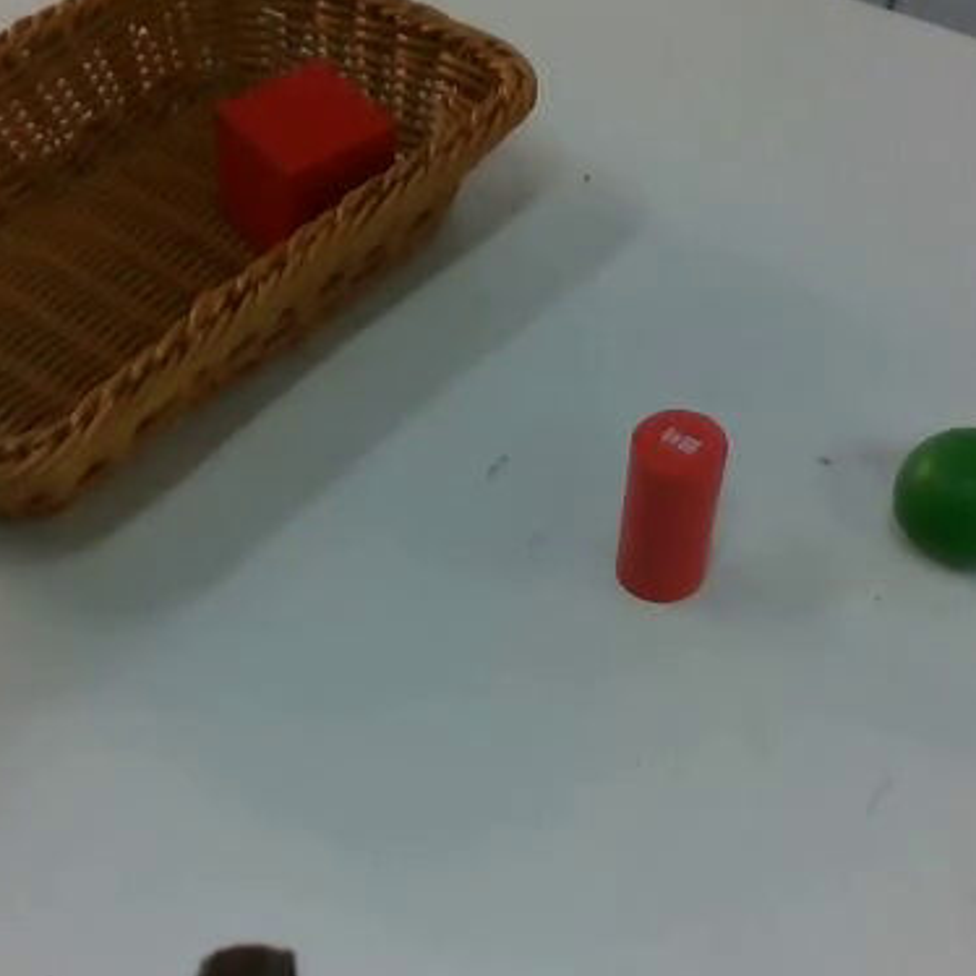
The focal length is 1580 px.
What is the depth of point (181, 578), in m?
0.526
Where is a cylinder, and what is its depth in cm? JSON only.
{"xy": [671, 504], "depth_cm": 47.5}
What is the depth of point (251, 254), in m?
0.613
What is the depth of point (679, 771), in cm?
46.8
